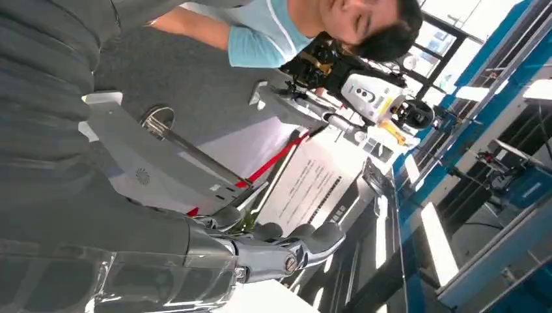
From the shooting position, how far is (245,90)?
3396 mm

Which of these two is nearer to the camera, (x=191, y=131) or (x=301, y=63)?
(x=301, y=63)

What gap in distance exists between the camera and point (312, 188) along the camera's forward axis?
296.09 inches

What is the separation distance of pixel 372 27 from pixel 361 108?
133.5cm

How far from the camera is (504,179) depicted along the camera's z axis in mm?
1803

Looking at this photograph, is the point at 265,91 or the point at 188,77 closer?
the point at 188,77

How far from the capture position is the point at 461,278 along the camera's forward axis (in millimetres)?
2031

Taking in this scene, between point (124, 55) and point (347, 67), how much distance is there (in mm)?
1383

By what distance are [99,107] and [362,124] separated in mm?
1691

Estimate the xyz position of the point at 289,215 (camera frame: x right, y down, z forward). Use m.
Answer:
(0.373, 1.648, 8.184)

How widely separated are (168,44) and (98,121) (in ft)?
2.308

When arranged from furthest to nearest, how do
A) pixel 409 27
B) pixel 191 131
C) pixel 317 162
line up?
pixel 317 162 > pixel 191 131 > pixel 409 27

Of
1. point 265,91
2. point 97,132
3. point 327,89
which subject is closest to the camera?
point 97,132

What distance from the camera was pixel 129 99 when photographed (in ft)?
5.971

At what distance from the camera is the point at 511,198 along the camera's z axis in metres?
1.718

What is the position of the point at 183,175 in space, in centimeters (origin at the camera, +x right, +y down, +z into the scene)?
(-46.2, 8.5, 140.7)

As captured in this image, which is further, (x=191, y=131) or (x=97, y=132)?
(x=191, y=131)

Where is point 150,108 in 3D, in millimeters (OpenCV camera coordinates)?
(-913, -363, 2040)

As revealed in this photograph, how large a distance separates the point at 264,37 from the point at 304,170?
6.807 meters

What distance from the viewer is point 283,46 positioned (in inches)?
30.19

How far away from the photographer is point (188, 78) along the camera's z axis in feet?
7.396

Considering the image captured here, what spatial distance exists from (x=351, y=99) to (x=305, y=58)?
0.479 m

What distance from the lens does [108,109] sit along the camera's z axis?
1580 millimetres
